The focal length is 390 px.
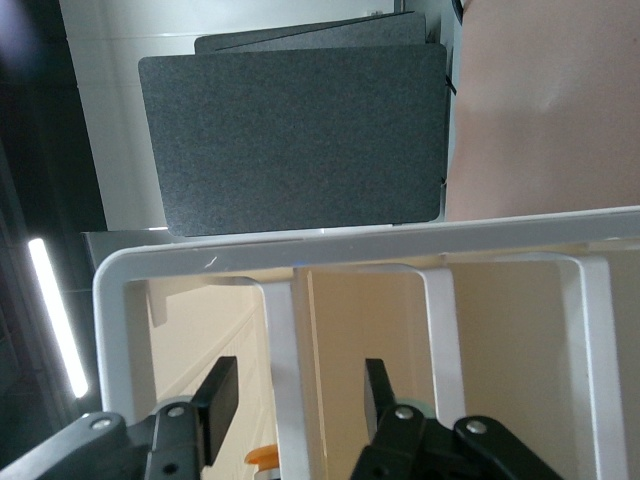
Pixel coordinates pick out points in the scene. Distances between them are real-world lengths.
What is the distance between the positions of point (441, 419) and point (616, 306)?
0.307ft

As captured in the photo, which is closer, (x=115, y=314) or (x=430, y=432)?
(x=430, y=432)

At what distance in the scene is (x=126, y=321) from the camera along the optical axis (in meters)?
0.152

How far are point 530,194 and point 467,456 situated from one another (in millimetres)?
329

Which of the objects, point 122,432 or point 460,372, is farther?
point 460,372

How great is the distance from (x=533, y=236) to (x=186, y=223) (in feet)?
8.536

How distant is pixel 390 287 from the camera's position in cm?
19.7

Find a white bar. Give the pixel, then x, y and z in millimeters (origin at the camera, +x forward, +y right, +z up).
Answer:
(281, 350), at (156, -17, -43)

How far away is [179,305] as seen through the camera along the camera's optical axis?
202 millimetres

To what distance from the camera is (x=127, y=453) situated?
0.104 meters

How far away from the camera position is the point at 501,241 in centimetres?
15.3

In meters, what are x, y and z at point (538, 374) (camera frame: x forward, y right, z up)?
(0.197, 0.110, -0.067)

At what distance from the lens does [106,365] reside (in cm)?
14.9

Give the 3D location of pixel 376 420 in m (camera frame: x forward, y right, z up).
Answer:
(0.122, 0.017, -0.056)

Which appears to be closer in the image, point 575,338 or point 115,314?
point 115,314

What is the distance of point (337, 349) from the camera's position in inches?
8.19

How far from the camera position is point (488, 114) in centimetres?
44.5

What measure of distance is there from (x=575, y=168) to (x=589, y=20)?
106 millimetres
